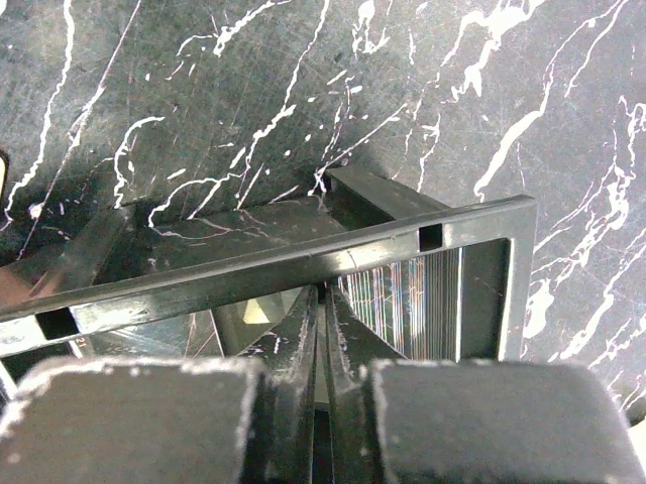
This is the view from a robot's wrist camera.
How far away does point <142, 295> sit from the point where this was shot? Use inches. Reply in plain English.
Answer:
In camera coordinates, point <142, 295> has a depth of 3.7 in.
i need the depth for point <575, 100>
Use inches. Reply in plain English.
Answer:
From the lens, point <575, 100> is about 7.6 in away.
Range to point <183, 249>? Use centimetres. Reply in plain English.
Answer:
The distance from the camera to point <183, 249> is 12.7 cm.
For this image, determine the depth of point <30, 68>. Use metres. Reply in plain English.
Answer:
Along the camera's viewing axis, point <30, 68> is 0.129 m out.
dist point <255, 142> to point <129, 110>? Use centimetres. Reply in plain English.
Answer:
The direct distance between point <255, 142> and point <129, 110> works out to 4.6 cm.
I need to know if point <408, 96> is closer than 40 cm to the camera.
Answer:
yes
